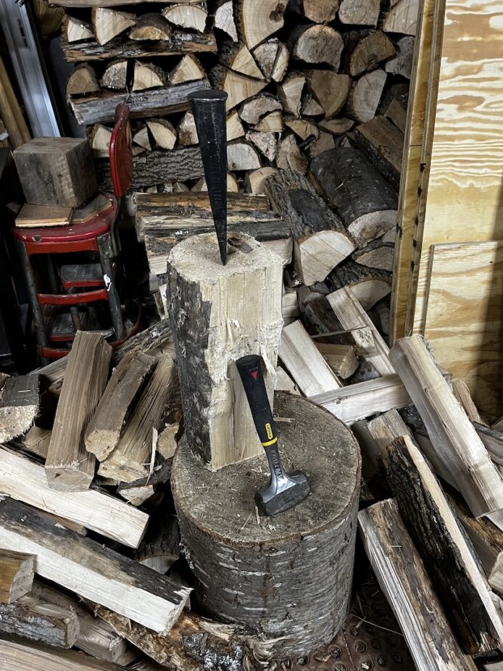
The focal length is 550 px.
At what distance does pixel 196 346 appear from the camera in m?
1.43

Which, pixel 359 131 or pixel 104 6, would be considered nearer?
pixel 104 6

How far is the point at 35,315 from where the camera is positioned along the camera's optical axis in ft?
9.13

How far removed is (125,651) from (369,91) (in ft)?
10.0

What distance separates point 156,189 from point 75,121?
919 millimetres

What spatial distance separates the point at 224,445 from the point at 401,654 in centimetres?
95

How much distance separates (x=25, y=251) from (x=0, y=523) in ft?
4.75

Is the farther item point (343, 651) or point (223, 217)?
point (343, 651)

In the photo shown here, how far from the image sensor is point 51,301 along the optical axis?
2.75 meters

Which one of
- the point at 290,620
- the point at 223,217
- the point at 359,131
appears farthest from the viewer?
the point at 359,131

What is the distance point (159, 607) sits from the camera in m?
1.60

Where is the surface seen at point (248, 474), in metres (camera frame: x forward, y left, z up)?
(1.67, 0.01, -0.42)

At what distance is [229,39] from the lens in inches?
119

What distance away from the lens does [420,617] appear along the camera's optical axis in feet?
5.46

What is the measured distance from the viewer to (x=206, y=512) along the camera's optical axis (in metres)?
1.55

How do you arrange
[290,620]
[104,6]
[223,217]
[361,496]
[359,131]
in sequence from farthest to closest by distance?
[359,131] → [104,6] → [361,496] → [290,620] → [223,217]

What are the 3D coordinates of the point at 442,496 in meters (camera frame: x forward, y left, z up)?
(1.73, -0.61, -0.51)

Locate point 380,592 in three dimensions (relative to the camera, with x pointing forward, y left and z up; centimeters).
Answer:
(200, -47, -94)

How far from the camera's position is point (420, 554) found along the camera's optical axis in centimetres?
180

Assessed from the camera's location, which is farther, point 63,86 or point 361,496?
point 63,86

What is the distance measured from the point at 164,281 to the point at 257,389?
1.16 meters

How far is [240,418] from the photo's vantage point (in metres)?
1.59

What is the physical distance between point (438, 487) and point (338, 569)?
42 centimetres
